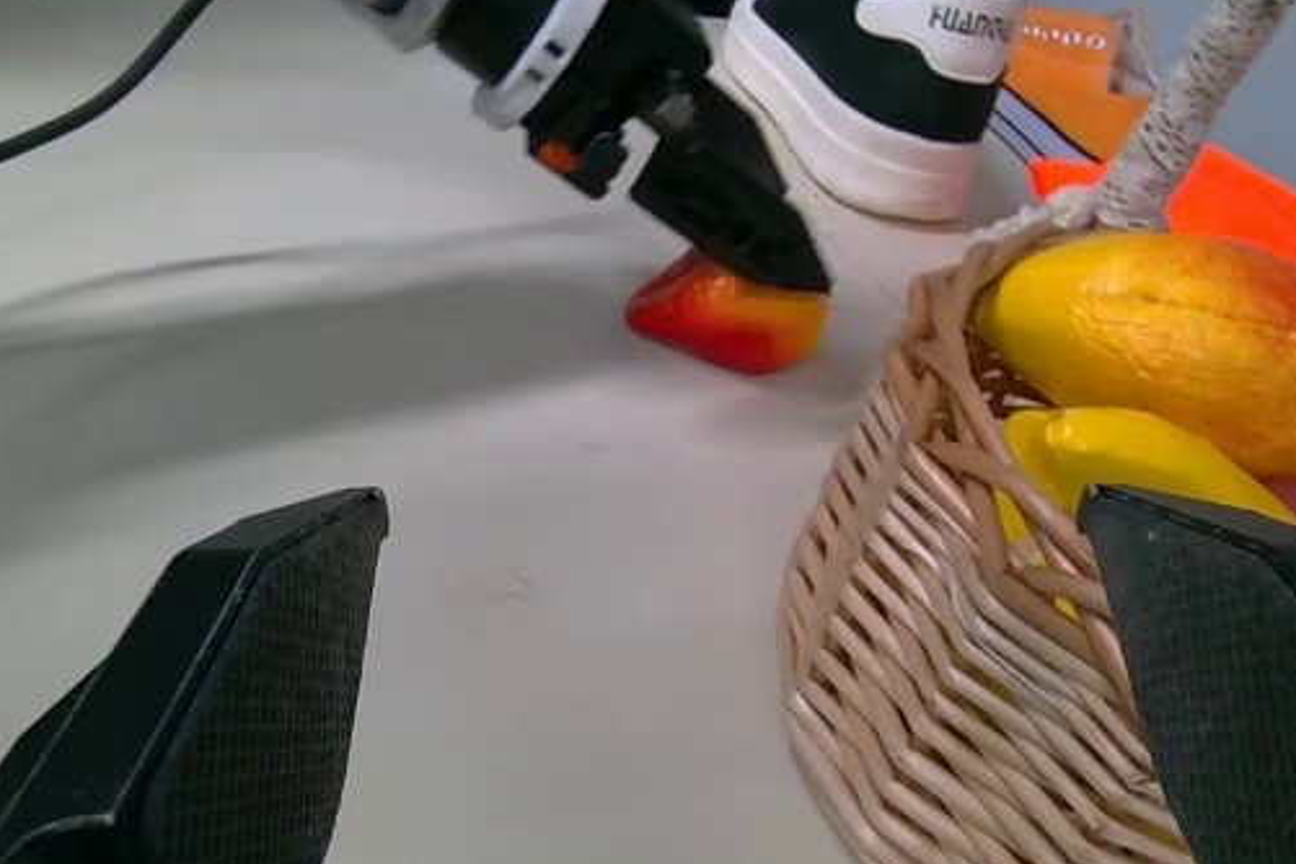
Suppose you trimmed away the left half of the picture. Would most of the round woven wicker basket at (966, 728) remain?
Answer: yes
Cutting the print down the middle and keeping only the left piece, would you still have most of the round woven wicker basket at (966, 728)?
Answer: no
